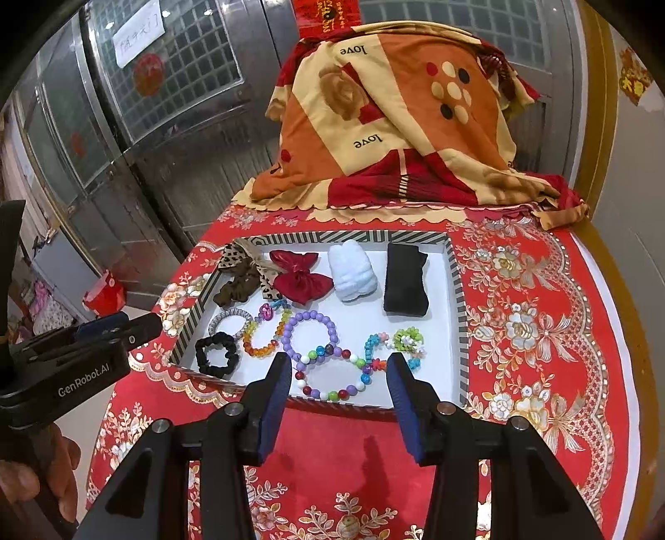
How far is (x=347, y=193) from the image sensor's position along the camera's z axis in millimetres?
445

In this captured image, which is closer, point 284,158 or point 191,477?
point 191,477

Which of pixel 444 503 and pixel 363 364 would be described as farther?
pixel 363 364

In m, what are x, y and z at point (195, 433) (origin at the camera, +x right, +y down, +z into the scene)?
(-0.046, 0.045, 0.066)

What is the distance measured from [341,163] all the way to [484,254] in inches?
13.06

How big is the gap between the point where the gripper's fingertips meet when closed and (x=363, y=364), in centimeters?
13.4

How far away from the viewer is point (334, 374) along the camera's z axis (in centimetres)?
25.9

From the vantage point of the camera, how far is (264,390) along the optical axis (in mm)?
90

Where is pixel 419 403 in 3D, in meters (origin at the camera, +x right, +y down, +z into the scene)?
(0.030, 0.038, 0.081)

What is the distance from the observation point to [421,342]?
248mm

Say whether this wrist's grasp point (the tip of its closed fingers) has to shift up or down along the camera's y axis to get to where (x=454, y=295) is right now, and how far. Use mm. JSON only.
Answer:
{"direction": "up", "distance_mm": 37}

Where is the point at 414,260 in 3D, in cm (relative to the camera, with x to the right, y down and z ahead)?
(9.6, -4.2, 30.1)

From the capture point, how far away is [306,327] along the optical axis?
0.993ft

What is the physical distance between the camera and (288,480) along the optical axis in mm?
196

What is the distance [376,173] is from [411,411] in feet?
1.558

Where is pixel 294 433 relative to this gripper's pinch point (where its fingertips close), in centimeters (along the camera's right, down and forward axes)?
(-4.1, 10.1, 9.8)

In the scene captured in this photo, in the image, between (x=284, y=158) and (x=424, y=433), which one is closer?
(x=424, y=433)

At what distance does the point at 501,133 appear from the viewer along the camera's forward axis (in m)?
0.399

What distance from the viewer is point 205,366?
283mm

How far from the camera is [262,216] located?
0.500 metres

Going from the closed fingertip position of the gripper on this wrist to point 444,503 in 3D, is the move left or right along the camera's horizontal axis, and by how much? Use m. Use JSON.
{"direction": "right", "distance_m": 0.024}

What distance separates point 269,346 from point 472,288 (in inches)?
10.24

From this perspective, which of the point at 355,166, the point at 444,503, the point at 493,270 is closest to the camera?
the point at 444,503

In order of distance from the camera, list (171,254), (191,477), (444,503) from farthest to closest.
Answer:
(171,254) → (191,477) → (444,503)

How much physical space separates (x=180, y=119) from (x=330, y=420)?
0.981m

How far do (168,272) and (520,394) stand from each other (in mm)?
1685

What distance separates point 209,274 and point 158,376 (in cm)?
19.8
